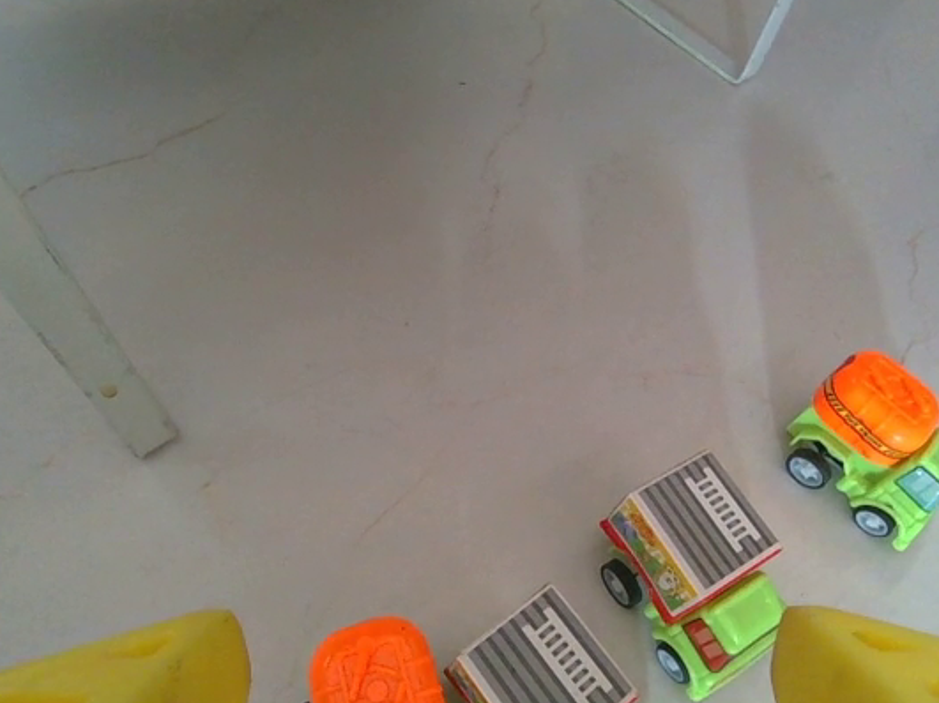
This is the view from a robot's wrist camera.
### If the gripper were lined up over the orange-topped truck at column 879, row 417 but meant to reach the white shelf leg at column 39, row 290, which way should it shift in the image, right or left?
left

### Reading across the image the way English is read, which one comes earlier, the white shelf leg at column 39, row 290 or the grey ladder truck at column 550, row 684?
the white shelf leg

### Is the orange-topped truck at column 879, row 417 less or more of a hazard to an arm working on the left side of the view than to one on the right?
less

